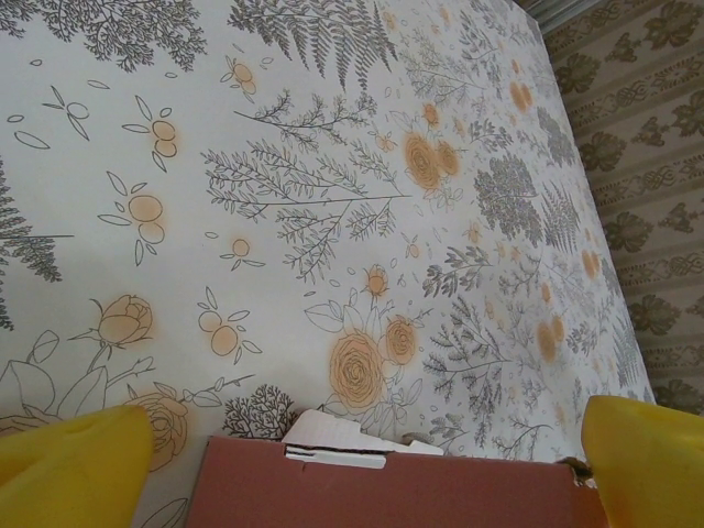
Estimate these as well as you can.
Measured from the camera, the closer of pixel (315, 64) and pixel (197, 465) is pixel (197, 465).
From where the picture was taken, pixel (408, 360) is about 26 centimeters away.
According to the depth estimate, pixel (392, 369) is 25 centimeters from the camera.
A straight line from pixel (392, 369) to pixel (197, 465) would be 12 centimeters long.
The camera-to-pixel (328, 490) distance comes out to 12 centimeters.
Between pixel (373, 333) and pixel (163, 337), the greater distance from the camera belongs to pixel (373, 333).
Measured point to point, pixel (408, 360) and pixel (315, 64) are 19 centimeters apart.
